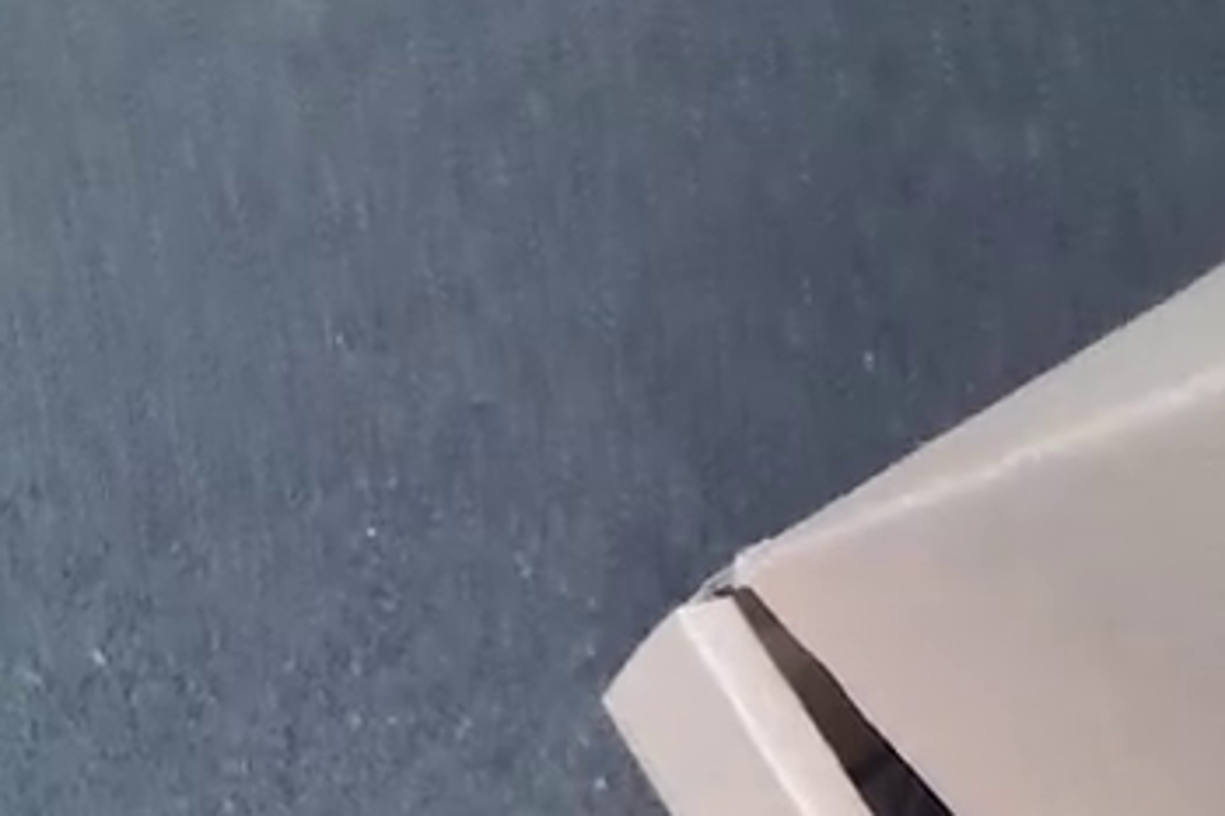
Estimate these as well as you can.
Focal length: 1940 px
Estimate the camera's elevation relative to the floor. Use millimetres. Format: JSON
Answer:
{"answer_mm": 277}
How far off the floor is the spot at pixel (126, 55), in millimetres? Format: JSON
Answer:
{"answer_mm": 0}
